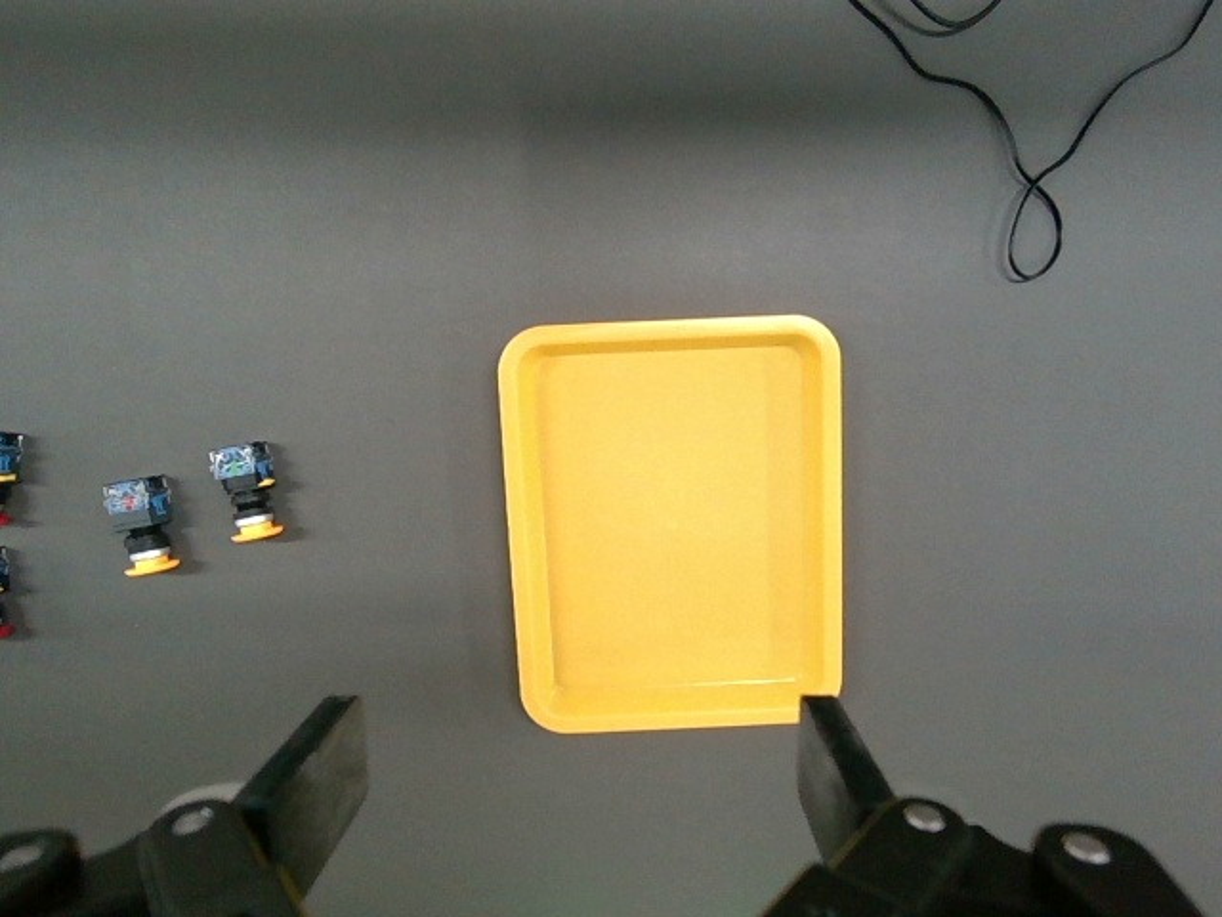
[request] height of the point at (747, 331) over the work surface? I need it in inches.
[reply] 1.1
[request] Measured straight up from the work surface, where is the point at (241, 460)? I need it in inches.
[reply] 1.1
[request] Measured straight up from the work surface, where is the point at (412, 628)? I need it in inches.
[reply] 0.0
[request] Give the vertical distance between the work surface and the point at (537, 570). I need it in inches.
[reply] 0.8
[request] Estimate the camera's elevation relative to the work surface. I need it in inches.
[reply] 23.8
